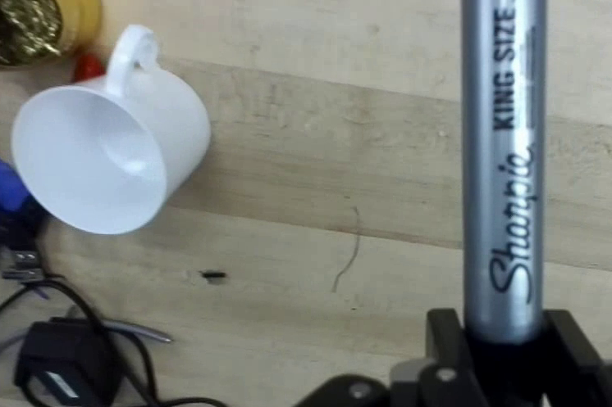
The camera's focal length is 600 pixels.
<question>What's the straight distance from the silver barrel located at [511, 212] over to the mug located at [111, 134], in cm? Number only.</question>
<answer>27.6</answer>
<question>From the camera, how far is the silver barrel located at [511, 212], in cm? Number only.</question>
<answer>14.4</answer>
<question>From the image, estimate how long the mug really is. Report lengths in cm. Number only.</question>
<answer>9.9</answer>
